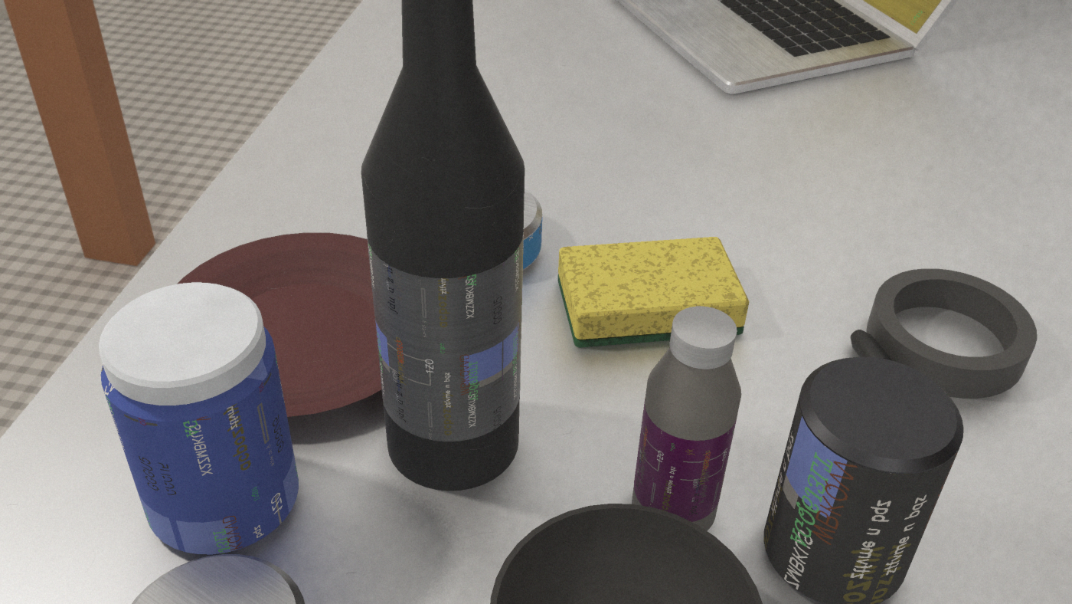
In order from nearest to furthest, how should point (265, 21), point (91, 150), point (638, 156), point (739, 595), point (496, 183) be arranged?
point (496, 183)
point (739, 595)
point (638, 156)
point (91, 150)
point (265, 21)

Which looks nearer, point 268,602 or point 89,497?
point 268,602

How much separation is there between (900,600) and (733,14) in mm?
668

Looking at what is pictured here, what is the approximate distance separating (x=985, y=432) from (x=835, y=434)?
8.09 inches

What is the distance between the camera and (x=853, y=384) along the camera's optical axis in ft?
1.609

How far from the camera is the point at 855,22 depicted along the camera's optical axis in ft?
3.360

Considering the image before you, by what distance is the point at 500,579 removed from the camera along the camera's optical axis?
19.32 inches

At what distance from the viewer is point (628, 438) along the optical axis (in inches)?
24.00

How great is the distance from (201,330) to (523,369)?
0.223 m

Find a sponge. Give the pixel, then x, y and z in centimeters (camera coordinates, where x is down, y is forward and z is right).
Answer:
[645,288], at (-0.9, 67.2, 7.0)

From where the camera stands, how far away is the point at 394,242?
0.474 m

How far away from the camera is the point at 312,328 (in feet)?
2.199

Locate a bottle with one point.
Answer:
(689,418)

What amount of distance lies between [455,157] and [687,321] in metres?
0.134

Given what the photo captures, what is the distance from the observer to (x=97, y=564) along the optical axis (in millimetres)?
533

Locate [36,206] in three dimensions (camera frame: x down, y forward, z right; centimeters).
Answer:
(-20.2, 221.3, -106.1)

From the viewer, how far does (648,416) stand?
1.693 feet

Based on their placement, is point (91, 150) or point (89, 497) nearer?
point (89, 497)

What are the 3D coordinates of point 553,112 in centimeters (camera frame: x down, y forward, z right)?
(-16.4, 90.0, 1.6)
